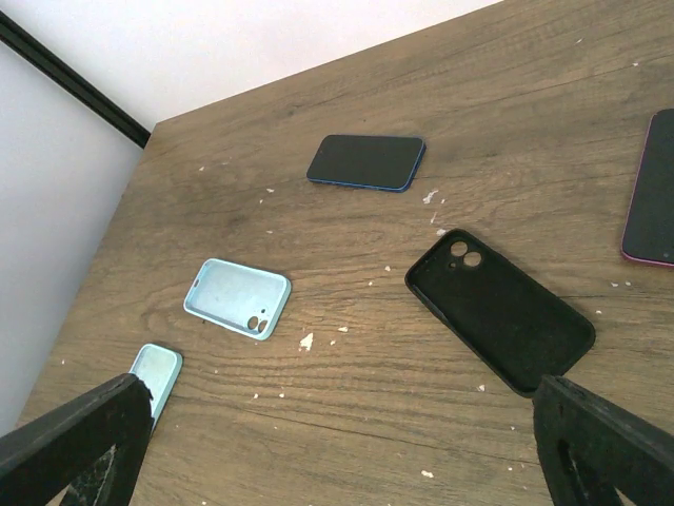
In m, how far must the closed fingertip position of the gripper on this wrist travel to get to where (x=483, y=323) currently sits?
0.271

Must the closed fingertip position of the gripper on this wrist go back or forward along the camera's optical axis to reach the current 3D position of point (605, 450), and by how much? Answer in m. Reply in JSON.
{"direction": "back", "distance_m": 0.025}

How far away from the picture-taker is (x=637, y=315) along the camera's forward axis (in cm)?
29.4

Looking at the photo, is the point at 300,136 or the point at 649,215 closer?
the point at 649,215

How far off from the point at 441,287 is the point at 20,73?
31.67 inches

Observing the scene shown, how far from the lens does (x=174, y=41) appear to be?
663mm

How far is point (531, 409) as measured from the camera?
0.300 meters

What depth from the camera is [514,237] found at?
1.200 ft

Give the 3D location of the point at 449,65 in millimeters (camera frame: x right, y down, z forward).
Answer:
(142, -232, 506)

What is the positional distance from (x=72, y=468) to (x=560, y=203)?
0.387 m

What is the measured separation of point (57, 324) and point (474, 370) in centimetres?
73.2

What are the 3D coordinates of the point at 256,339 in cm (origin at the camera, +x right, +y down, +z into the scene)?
(-8.8, 9.7, 45.9)

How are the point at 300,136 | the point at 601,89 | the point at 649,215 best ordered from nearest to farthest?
the point at 649,215
the point at 601,89
the point at 300,136

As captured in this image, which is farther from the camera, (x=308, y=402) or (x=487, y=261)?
(x=308, y=402)

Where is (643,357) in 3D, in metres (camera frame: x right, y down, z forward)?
(0.214, 0.073, 0.281)

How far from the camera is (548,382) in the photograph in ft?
0.293

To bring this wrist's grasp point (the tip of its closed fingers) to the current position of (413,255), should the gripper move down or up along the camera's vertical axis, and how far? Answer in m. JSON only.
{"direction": "up", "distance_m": 0.032}

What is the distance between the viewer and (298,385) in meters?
0.406

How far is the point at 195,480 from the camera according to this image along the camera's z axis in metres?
0.415

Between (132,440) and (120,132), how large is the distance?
0.923 meters

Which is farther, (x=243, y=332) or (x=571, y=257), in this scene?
(x=243, y=332)

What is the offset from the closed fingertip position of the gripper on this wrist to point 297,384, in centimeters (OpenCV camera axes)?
(-3.9, 9.6, 31.2)

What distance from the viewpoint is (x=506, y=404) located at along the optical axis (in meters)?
0.310

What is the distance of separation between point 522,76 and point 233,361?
44.7cm

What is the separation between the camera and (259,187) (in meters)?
0.583

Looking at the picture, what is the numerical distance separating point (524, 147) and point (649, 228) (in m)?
0.137

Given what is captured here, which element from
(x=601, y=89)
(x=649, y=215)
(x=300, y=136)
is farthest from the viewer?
(x=300, y=136)
